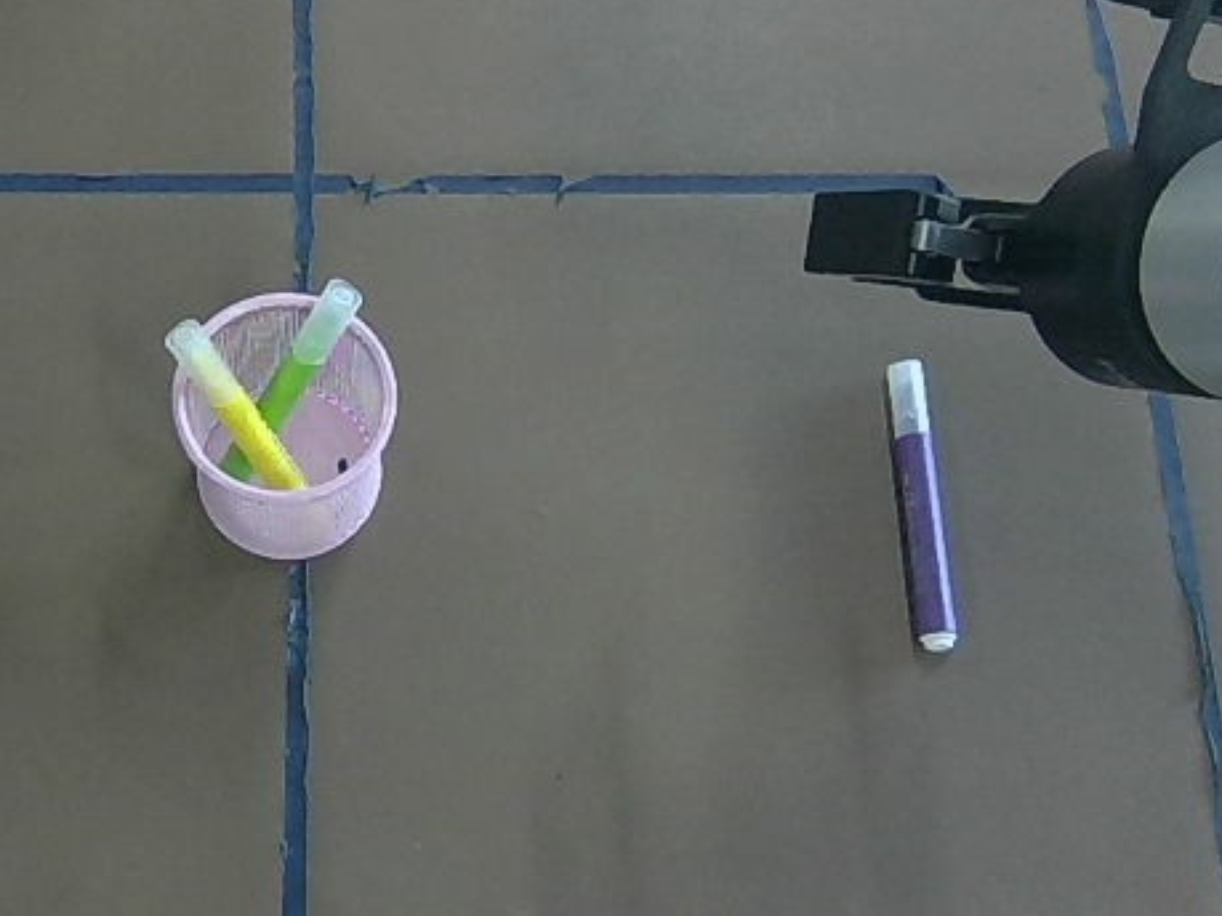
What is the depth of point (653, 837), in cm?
79.0
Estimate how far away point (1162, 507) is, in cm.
84.4
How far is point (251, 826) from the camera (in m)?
0.790
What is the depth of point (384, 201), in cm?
89.5
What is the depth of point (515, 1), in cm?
93.6
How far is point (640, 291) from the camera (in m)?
0.881
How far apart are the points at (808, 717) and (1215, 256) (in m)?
0.376
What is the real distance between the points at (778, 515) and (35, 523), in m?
0.335
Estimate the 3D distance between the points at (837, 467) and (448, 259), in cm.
20.4
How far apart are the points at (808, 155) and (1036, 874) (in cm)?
34.6
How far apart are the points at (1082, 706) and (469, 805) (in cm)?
27.3
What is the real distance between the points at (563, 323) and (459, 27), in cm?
16.9
